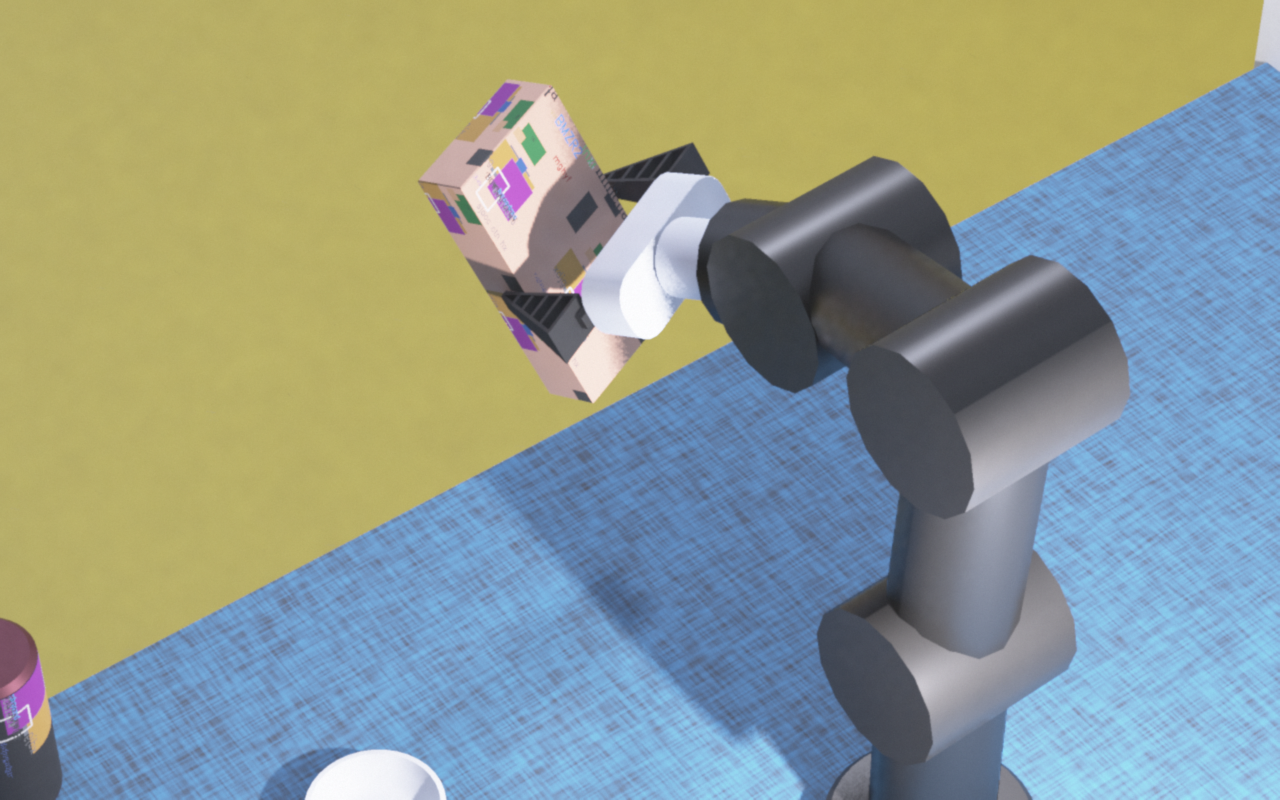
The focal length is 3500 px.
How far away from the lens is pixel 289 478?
3.23 metres

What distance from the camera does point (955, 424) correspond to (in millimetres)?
1692

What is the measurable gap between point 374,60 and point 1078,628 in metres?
1.65

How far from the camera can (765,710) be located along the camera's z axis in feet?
6.99

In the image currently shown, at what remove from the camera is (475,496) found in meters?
2.25

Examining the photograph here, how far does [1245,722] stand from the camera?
2121mm

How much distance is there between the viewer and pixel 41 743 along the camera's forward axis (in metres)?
2.04

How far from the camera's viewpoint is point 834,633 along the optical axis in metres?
1.90

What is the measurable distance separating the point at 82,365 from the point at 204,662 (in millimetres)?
1218

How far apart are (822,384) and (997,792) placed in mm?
411

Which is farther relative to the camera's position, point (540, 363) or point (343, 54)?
point (343, 54)

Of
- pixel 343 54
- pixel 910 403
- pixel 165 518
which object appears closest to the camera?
pixel 910 403

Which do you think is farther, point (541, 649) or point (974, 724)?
point (541, 649)

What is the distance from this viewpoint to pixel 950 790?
1.95 meters

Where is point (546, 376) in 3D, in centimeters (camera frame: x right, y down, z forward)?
(-5.7, -1.4, 211.8)

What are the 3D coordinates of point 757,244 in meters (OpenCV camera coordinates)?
(0.064, -0.084, 1.892)

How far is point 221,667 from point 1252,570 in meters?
0.65

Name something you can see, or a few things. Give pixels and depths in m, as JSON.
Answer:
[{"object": "box", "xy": [532, 221], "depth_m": 2.047}]
